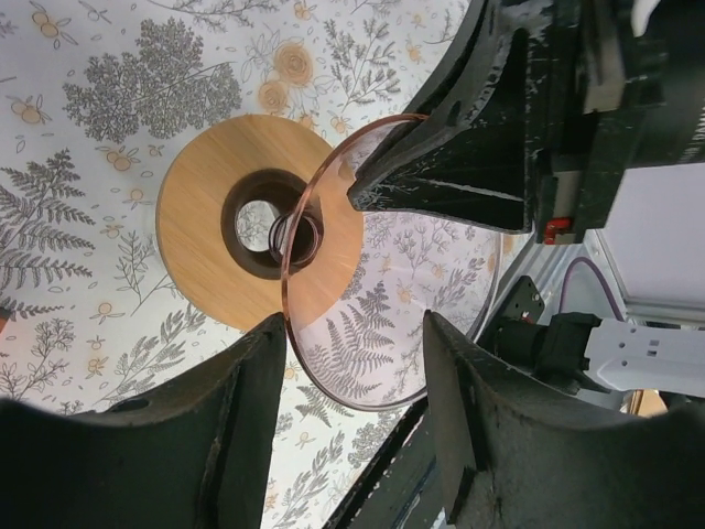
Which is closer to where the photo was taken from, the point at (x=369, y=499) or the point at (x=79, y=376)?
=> the point at (x=79, y=376)
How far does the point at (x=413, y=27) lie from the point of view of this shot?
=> 0.484 meters
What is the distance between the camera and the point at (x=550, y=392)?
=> 0.082 meters
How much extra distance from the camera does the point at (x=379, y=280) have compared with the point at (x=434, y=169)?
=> 0.058 meters
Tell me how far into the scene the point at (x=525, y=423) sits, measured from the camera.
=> 0.057 meters
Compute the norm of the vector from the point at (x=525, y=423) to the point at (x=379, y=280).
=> 0.175 meters
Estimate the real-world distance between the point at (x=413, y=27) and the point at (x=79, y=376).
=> 0.472 meters
